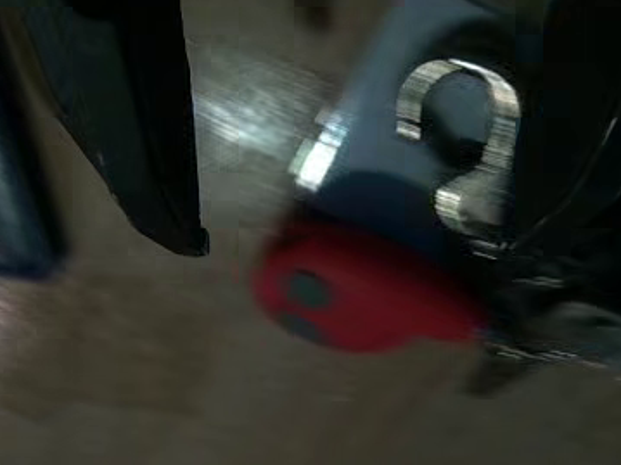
**Question:** What's the overall length of the red fob?
(A) 8 centimetres (B) 17 centimetres (C) 11 centimetres (D) 5 centimetres
**Answer:** D

